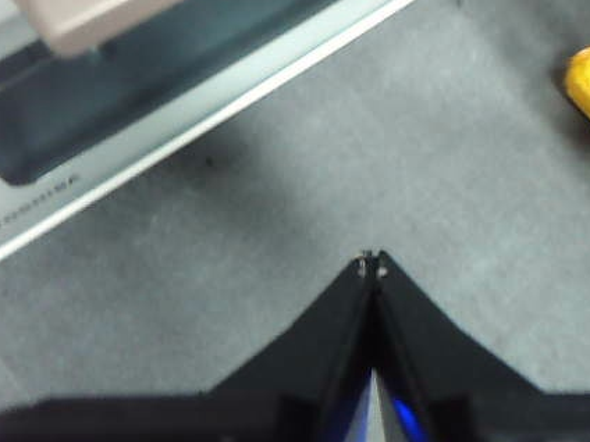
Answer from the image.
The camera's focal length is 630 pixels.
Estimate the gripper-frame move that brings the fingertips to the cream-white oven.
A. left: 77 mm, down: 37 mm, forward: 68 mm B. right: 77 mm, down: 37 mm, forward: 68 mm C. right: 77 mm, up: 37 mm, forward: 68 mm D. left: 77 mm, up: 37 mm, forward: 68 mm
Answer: D
